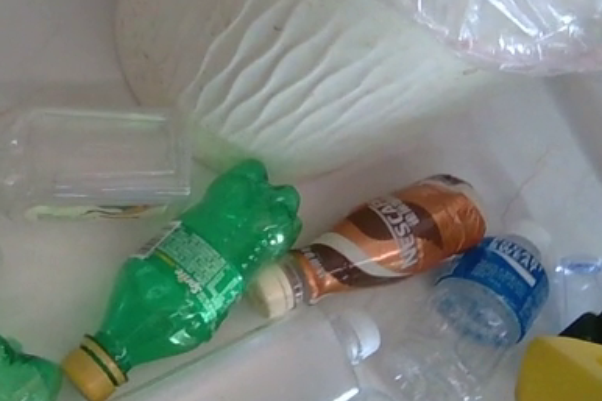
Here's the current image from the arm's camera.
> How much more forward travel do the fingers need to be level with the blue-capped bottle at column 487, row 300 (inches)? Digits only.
9.6
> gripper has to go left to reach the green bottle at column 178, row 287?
yes
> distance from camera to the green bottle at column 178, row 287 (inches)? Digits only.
12.5
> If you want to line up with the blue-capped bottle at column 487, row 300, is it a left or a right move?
right
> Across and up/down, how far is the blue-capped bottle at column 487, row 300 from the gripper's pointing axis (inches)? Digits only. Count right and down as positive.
[6.6, 7.5]
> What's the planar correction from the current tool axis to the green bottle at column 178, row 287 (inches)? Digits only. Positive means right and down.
[-1.0, 5.2]
